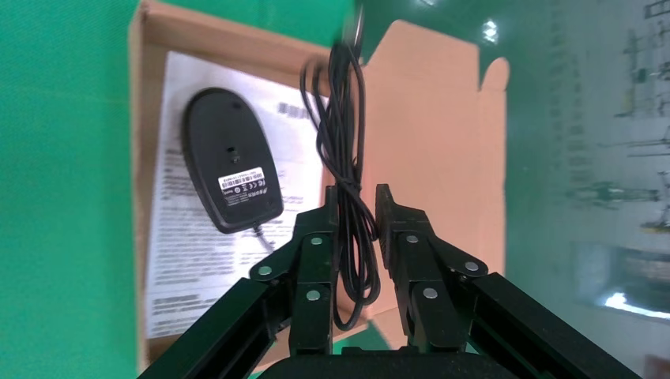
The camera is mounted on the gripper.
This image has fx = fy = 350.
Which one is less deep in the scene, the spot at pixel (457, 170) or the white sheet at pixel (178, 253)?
the white sheet at pixel (178, 253)
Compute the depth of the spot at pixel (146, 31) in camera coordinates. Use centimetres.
23.6 cm
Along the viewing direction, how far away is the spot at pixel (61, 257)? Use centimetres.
21.3 cm
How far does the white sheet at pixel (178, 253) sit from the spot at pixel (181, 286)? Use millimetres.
25 mm
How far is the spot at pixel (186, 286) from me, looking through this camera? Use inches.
10.3 in
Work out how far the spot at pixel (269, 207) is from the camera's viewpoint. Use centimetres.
28.1 cm
